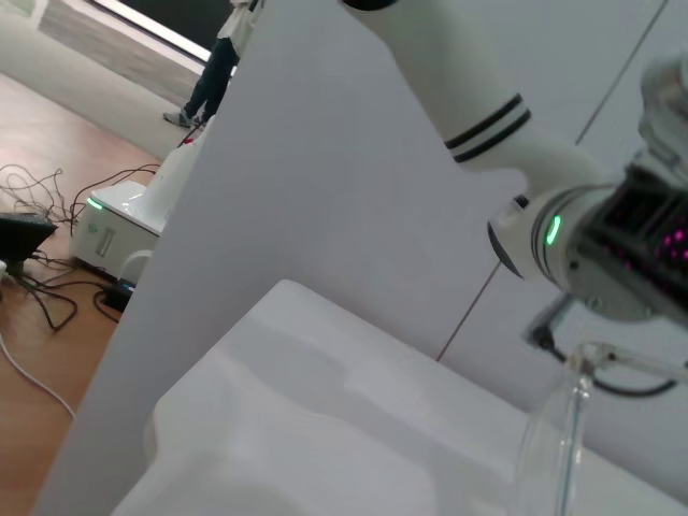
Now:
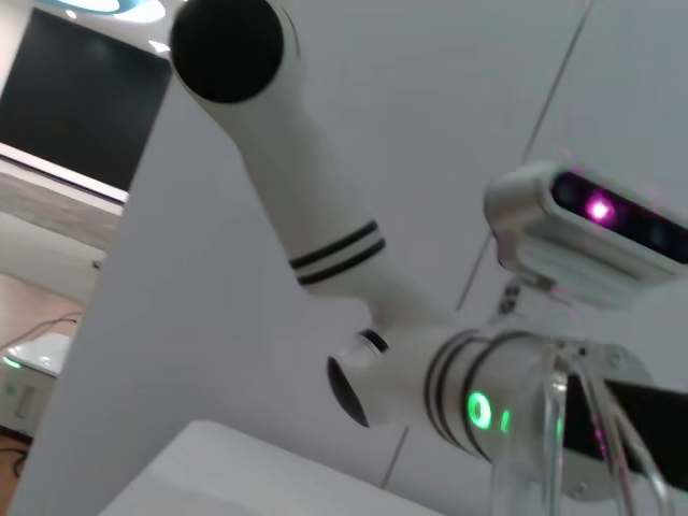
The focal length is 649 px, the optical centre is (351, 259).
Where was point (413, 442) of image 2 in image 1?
[471, 323]
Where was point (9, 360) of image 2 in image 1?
[92, 202]
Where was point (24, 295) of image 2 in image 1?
[100, 139]
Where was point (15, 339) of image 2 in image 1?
[98, 182]
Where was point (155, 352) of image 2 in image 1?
[251, 215]
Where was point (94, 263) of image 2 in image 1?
[164, 116]
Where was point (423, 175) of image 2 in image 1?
[521, 77]
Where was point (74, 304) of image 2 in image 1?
[146, 154]
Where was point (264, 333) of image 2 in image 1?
[350, 211]
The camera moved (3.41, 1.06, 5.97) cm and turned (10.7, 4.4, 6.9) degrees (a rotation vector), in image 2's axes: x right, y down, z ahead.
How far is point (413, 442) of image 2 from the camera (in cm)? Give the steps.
In image 1: (471, 323)
Lens distortion: small
Without the rotation = (471, 323) rotated by (-10.7, -4.4, -6.9) degrees = (438, 435)
Disparity in x = 438 - 413 = 25 px
Pixels from centre = 438 - 351 = 87 px
Depth = (focal length · move right - pixels from centre · move ahead) / disparity = (649 · 3.41 - 87 · 5.97) / 25 = (2213.09 - 519.39) / 25 = 1693.7 / 25 = 67.7 cm
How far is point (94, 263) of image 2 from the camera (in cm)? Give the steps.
In image 1: (164, 116)
Lens distortion: small
Without the rotation = (164, 116) rotated by (-10.7, -4.4, -6.9) degrees = (104, 264)
Disparity in x = 104 - 94 = 10 px
Pixels from centre = 104 - 351 = -247 px
Depth = (focal length · move right - pixels from centre · move ahead) / disparity = (649 · 3.41 - (-247) · 5.97) / 10 = (2213.09 - (-1474.59)) / 10 = 3687.68 / 10 = 368.8 cm
